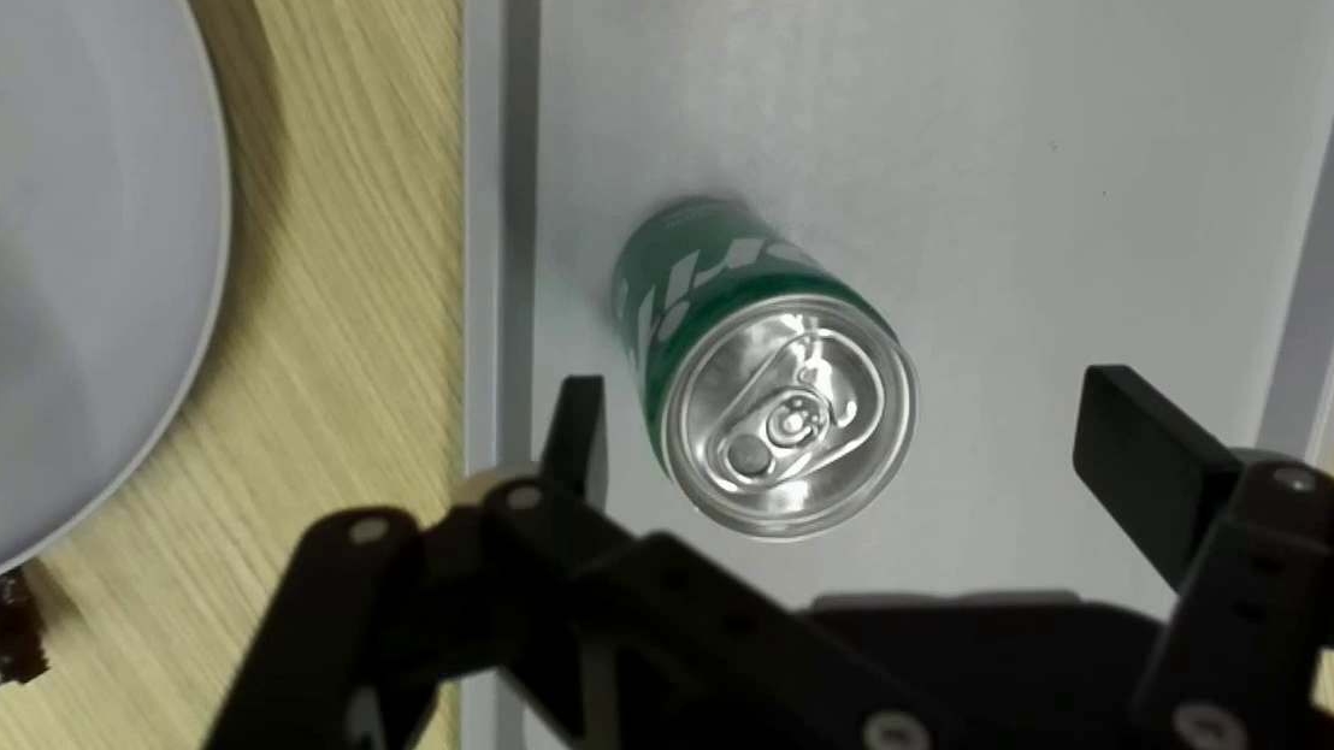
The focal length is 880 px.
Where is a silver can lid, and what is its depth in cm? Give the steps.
Position in the image: (790, 408)
Edges: (692, 501), (886, 330)
Apparent span = √((886 − 692)² + (501 − 330)²) = 259 px
Physical span ≈ 5.2 cm
Distance = focal length × physical span / apparent span = 880 × 5.2 / 259 = 17.7 cm
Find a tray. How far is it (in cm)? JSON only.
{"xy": [1051, 95], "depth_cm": 28.1}
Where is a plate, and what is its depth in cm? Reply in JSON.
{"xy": [62, 128], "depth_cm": 23.7}
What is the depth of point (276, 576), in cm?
28.4
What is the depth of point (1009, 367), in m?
0.30
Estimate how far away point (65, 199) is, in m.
0.24
